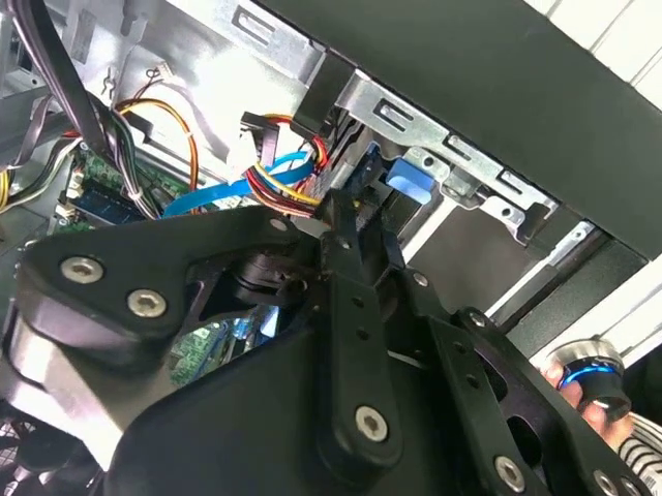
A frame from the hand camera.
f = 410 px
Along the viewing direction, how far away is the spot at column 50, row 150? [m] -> approx. 0.301 meters
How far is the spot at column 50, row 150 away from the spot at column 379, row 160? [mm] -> approx. 273 millimeters
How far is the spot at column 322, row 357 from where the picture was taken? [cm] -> approx. 7.7 centimeters
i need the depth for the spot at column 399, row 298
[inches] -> approx. 4.7 inches
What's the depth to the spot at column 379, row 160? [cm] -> approx. 15.3 centimeters
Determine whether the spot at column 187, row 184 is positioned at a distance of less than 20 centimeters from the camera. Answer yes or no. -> no
